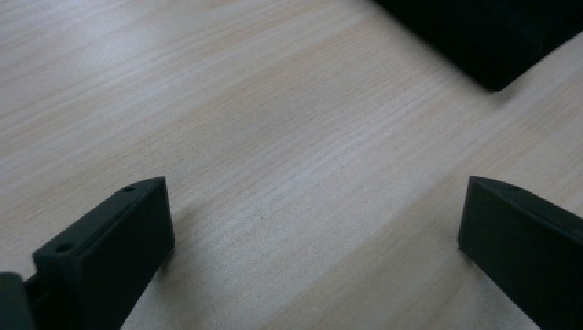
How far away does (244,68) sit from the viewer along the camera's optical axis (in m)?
0.138

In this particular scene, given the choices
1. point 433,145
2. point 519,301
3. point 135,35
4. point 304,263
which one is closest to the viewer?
point 519,301

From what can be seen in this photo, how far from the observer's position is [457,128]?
12.4 centimetres

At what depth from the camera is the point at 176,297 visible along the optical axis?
0.094 metres

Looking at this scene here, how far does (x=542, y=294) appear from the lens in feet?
0.210

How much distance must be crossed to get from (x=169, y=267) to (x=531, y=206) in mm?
103

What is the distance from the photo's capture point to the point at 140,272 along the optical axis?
70 millimetres

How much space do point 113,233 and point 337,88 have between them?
104 millimetres

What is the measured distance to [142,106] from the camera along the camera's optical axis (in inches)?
5.01

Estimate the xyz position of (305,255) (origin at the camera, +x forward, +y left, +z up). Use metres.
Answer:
(0.101, -0.005, -0.030)

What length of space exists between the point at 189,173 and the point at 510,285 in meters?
0.104

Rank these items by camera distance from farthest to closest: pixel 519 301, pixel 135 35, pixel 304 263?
pixel 135 35 → pixel 304 263 → pixel 519 301

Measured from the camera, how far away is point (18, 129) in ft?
0.397

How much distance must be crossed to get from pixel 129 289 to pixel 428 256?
8.9cm

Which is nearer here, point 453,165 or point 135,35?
point 453,165

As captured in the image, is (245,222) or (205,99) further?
(205,99)

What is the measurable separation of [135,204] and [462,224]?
0.093m

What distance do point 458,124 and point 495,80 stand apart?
0.029 meters

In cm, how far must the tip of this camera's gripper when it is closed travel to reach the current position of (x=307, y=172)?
0.6

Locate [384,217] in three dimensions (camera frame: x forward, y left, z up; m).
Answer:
(0.106, -0.033, -0.019)

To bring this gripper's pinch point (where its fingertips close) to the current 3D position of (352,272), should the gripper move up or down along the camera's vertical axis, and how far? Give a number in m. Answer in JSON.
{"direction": "down", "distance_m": 0.028}

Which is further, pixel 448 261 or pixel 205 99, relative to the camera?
pixel 205 99

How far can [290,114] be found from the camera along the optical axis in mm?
126

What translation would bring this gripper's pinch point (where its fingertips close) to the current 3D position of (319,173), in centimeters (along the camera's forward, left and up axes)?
(0.0, -0.1, 0.4)

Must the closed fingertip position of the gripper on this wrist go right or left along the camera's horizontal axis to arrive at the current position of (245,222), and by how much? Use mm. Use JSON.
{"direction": "left", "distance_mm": 26}

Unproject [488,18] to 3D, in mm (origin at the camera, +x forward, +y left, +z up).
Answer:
(132, -88, 65)

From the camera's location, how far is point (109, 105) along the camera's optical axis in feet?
0.417
